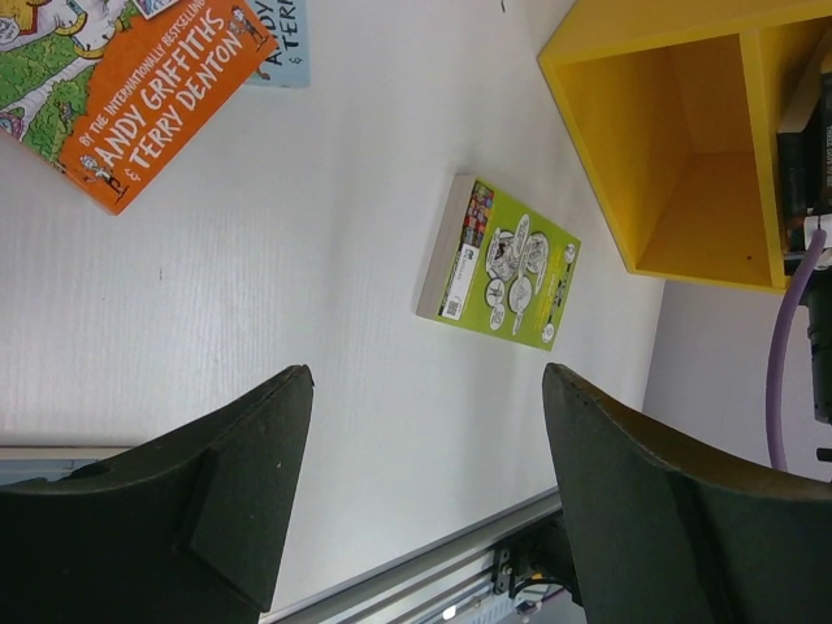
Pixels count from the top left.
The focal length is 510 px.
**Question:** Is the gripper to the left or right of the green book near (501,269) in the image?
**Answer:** Left.

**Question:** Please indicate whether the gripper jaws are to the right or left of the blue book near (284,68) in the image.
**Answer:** Right.

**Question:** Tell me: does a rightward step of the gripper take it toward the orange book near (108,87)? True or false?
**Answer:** False.

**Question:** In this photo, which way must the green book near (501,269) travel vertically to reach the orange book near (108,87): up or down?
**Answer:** Up.

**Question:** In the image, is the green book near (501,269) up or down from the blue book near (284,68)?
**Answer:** Down.

